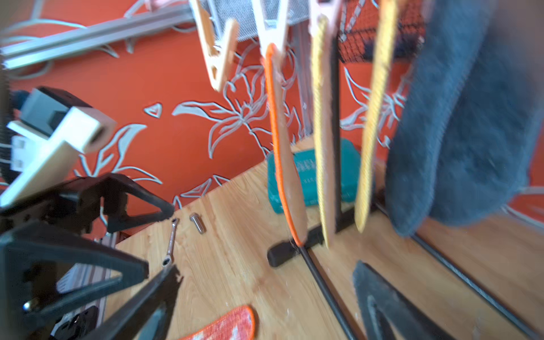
Relative to my fingertips, how far to the side is the small wrench at (169,259)? The horizontal offset in the image from the tool tip to the small wrench at (169,259) is 8.8 inches left.
How far is the small wrench at (169,259) beyond where the jaws currently end, along the gripper axis? Counting only the direction the gripper points, the small wrench at (169,259) is ahead of the jaw tips by 9.2 inches.
